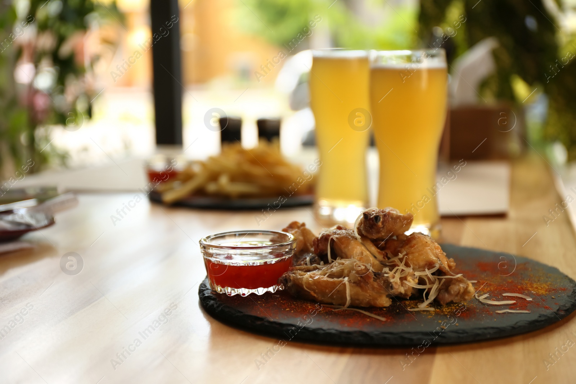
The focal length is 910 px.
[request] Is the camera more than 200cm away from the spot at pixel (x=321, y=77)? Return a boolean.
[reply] False
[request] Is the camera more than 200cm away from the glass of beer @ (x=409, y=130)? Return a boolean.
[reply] False
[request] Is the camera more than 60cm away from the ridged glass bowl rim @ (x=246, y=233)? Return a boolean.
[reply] True
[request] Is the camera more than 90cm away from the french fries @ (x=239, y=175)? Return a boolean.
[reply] True
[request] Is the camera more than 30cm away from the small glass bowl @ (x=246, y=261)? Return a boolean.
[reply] True
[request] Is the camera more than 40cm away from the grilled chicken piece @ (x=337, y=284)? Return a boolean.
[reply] True
